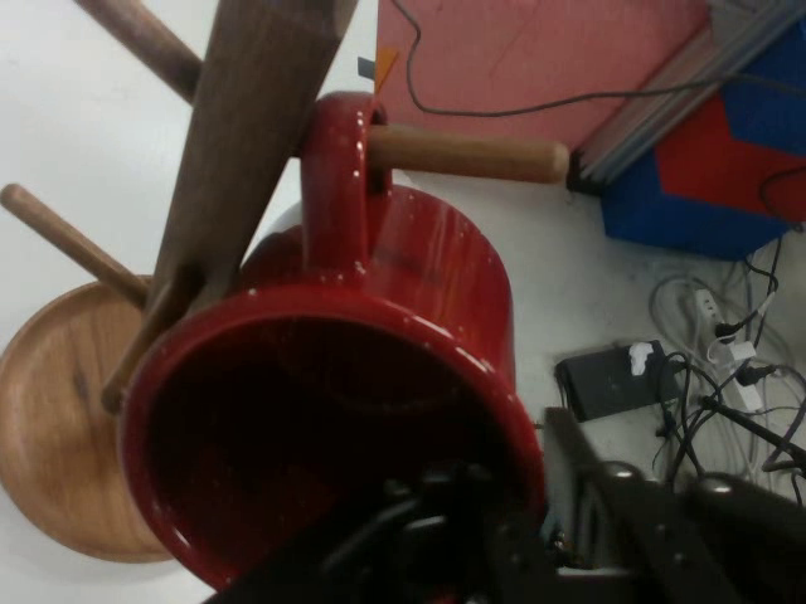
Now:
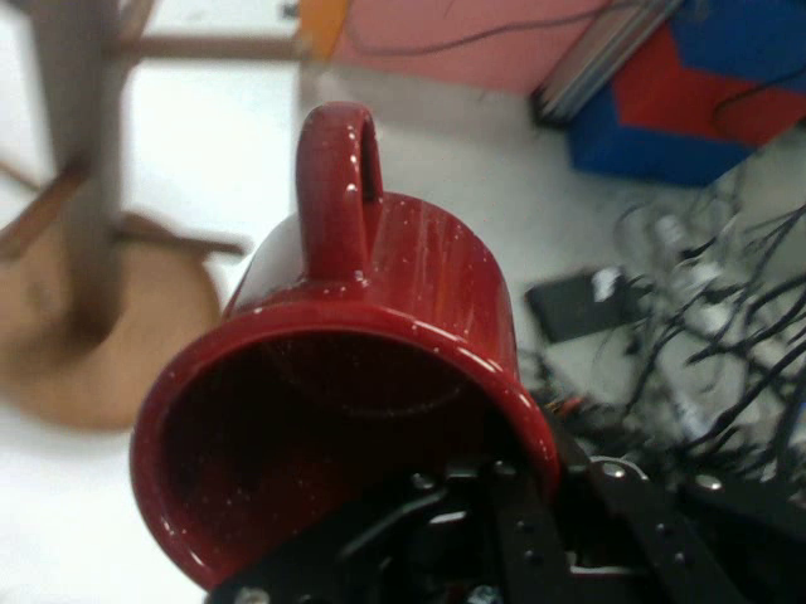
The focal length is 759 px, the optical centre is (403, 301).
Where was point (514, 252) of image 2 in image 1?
[546, 319]
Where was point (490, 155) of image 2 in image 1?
[524, 217]
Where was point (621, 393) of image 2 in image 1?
[653, 474]
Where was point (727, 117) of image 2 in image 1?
[772, 195]
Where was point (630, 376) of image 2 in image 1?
[662, 459]
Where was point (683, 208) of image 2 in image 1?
[717, 282]
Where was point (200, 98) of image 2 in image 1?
hidden
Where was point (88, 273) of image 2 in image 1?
hidden
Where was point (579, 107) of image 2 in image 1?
[618, 174]
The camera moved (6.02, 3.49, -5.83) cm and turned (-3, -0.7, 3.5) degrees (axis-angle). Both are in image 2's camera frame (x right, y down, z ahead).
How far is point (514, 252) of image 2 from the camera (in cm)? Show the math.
Same point in image 1: (546, 319)
Lens distortion: small
Without the rotation = (546, 319) rotated by (3, 0.7, -3.5) degrees = (555, 270)
Parallax in x = 555 - 514 = 41 px
Pixels from centre = 555 - 403 = 152 px
Depth = (focal length * move right - pixels from centre * move ahead) / parallax = (759 * 6.02 - 152 * (-5.83)) / 41 = (4569.18 - (-886.16)) / 41 = 5455.34 / 41 = 133.1 cm
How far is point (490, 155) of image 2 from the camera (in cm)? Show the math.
Same point in image 1: (524, 217)
Lens distortion: small
Without the rotation = (524, 217) rotated by (3, 0.7, -3.5) degrees = (528, 169)
Parallax in x = 528 - 490 = 38 px
Pixels from centre = 528 - 403 = 125 px
Depth = (focal length * move right - pixels from centre * move ahead) / parallax = (759 * 6.02 - 125 * (-5.83)) / 38 = (4569.18 - (-728.75)) / 38 = 5297.93 / 38 = 139.4 cm
